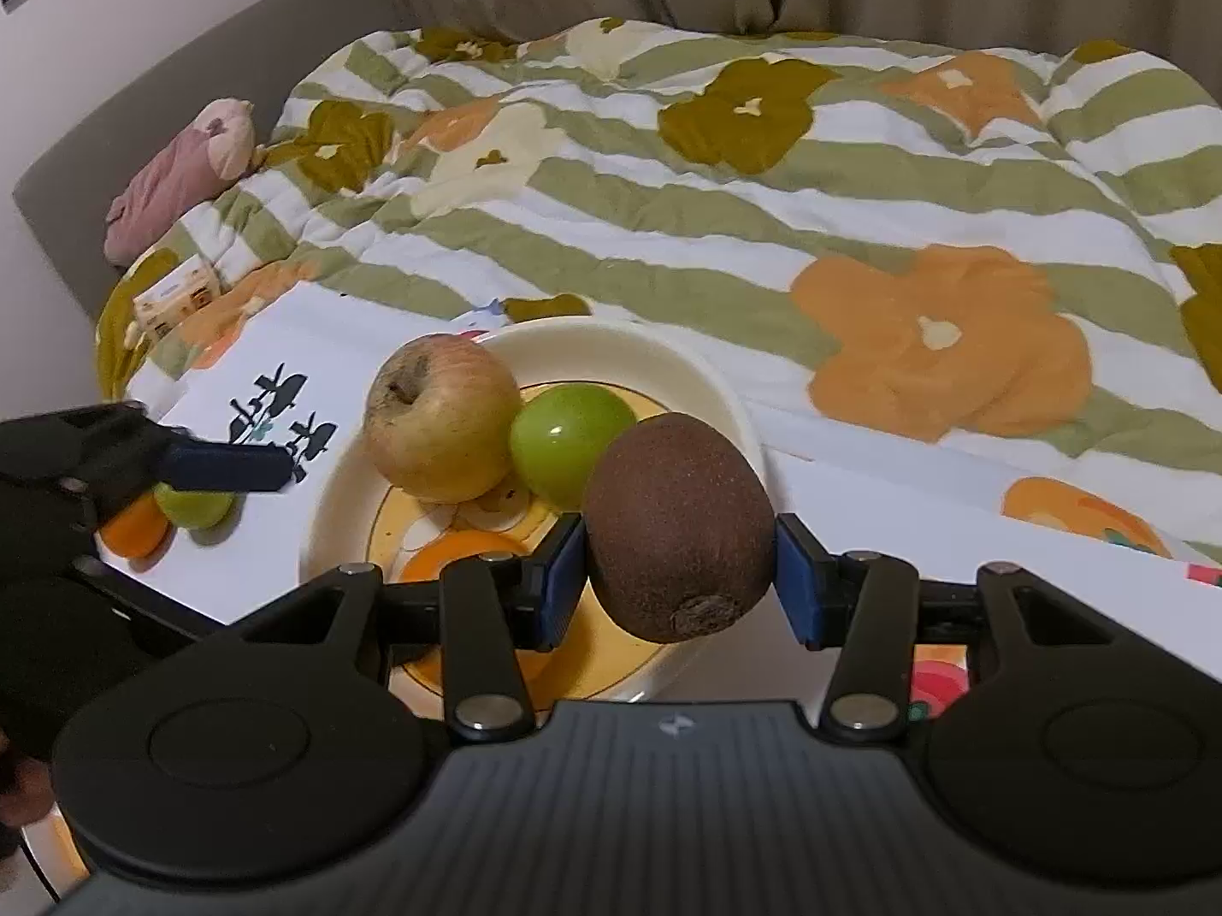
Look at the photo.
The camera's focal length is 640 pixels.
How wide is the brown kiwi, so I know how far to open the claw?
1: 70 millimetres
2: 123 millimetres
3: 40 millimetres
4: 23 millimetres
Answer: 3: 40 millimetres
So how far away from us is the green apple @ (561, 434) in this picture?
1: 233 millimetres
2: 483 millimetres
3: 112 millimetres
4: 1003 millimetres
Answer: 1: 233 millimetres
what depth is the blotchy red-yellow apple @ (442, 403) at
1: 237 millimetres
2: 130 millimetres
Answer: 1: 237 millimetres
